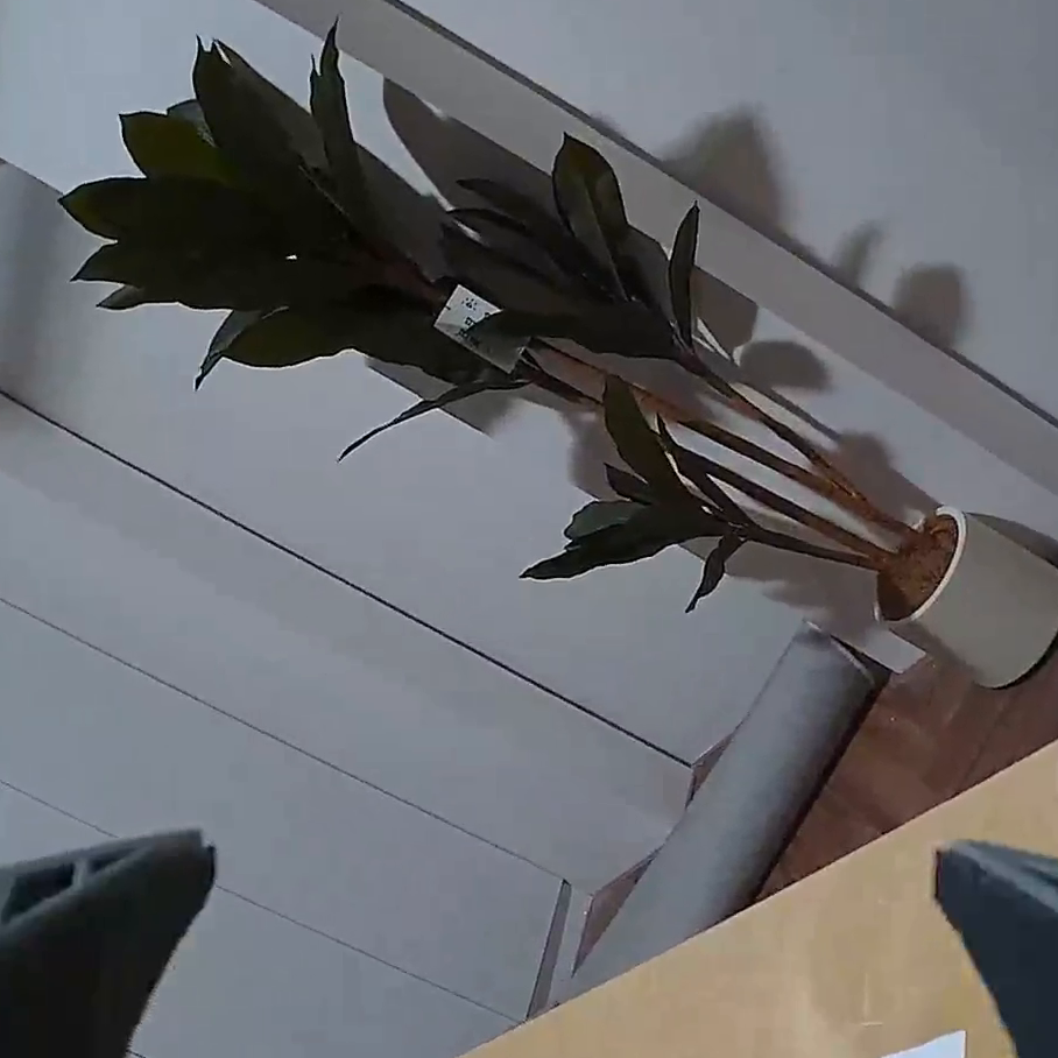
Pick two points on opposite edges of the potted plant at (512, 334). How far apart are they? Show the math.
True size ~ 146.7 cm
Opposite edges: (137, 113), (1046, 649)
Apparent size = sqrt((1046 - 137)**2 + (649 - 113)**2) = 1055 px
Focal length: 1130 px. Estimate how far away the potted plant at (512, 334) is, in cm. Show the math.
Depth = focal length * true size / apparent size = 1130 * 146.7 / 1055 = 157.1 cm
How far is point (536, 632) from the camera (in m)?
2.586
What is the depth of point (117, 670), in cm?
271.2
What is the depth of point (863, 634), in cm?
206.6
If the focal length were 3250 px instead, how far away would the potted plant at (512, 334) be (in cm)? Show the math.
Depth = focal length * true size / apparent size = 3250 * 146.7 / 1055 = 451.9 cm
